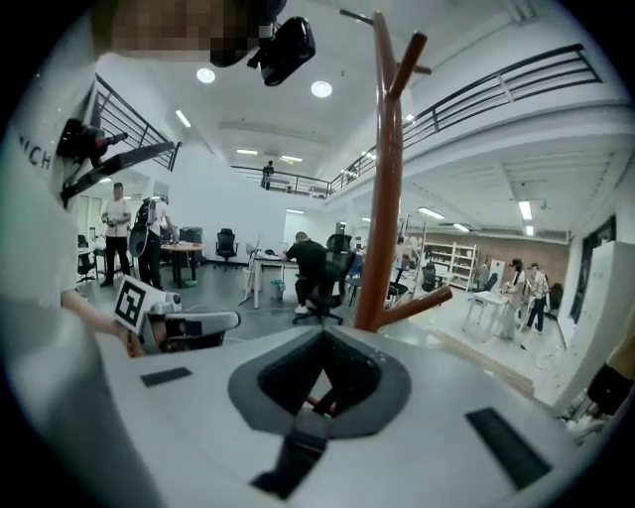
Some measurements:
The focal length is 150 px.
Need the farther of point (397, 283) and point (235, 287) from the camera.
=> Point (235, 287).
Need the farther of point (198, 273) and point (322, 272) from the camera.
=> Point (198, 273).
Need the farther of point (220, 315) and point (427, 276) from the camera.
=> Point (427, 276).
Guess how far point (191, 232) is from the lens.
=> Roughly 3.18 m.
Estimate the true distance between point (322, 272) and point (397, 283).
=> Roughly 1.33 m.
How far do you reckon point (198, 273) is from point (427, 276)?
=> Roughly 6.00 m.
